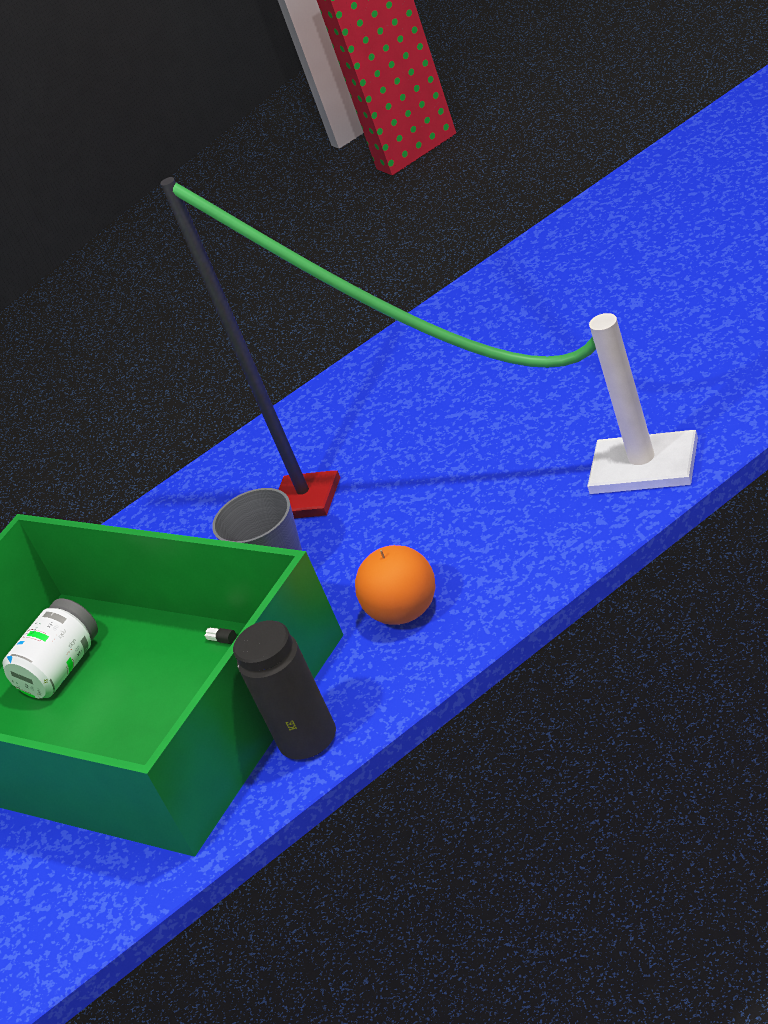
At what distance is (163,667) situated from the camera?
1953 millimetres

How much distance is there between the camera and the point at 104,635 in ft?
6.651

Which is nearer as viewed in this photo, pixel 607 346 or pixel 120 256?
pixel 607 346

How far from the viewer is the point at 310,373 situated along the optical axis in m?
3.957

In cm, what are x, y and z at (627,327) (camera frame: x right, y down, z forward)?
(29.1, -22.0, 217.3)

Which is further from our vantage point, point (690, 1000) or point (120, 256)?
point (120, 256)

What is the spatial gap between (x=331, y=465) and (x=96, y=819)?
55.7cm

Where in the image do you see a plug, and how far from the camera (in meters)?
(221,635), 1.943 meters

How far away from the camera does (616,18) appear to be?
481.6 centimetres

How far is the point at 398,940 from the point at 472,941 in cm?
11.6

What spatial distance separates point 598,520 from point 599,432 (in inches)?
5.95

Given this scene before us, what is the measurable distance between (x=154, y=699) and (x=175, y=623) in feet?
0.378

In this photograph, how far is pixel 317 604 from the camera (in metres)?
1.861

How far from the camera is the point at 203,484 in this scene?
7.210 ft

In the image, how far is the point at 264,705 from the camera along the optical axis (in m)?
1.736

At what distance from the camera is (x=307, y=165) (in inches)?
185.86

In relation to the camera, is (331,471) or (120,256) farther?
(120,256)

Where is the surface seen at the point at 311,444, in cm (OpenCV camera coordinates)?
(-8.7, -8.1, 219.1)
